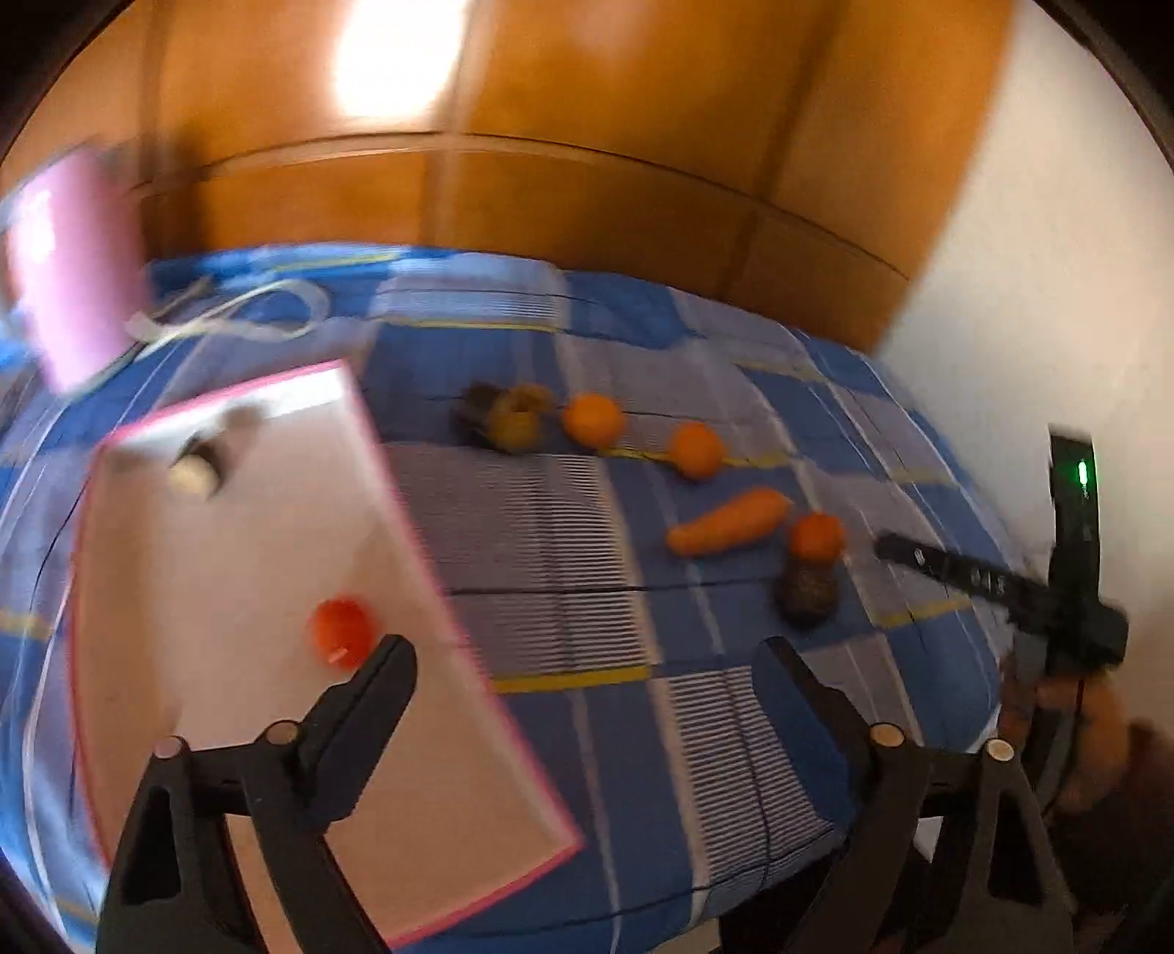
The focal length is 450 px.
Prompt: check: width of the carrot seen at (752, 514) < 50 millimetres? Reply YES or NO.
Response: YES

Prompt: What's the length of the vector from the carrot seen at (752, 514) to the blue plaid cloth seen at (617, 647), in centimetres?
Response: Estimated: 12 centimetres.

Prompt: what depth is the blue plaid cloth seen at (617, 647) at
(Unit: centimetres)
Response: Depth: 21 centimetres.

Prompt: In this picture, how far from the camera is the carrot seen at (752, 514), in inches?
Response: Roughly 10 inches.

